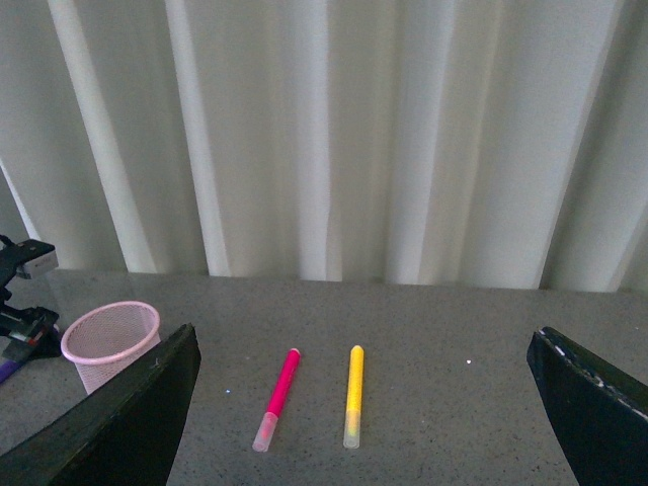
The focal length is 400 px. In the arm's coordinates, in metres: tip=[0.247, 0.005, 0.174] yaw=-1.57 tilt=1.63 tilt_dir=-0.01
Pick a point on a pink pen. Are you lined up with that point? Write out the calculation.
Pink pen: pixel (264, 435)
Spot straight below the gripper: below the image
Offset right in the image ≈ -0.074 m
Offset up in the image ≈ 0.189 m
Image right, in the arm's axes = (cos(yaw), sin(yaw)) = (cos(-1.57), sin(-1.57)) = (0.001, -1.000)
Image up, in the arm's axes = (-sin(yaw), cos(yaw)) = (1.000, 0.001)
Move = offset right * image right + offset up * image up = -0.074 * (0.001, -1.000) + 0.189 * (1.000, 0.001) = (0.189, 0.074) m
Goal = tip + move = (0.247, 0.005) + (0.189, 0.074) = (0.436, 0.079) m
Length of the move = sqrt(0.189^2 + 0.074^2) = 0.203 m
Lined up (within 0.02 m)? 0.203 >= 0.02, so no
